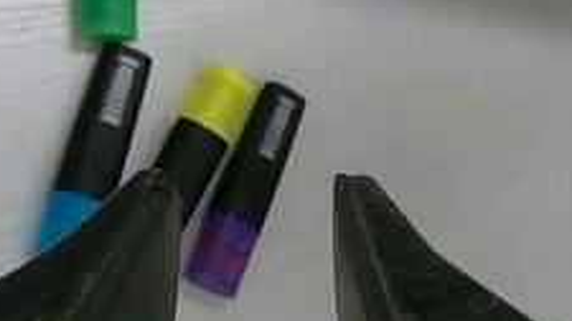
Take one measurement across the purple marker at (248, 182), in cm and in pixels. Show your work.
Real size ≈ 10.2 cm
Edge pixels: (209, 288), (285, 88)
Size in the image = √((285 - 209)² + (288 - 88)²) = 214 px
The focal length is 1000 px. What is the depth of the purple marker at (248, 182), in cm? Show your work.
Depth = focal length × real size / size in the image = 1000 × 10.2 / 214 = 47.7 cm
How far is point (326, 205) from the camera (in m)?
0.497
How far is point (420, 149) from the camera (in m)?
0.532
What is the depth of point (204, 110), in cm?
46.2
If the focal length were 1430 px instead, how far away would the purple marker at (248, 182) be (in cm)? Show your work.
Depth = focal length × real size / size in the image = 1430 × 10.2 / 214 = 68.2 cm
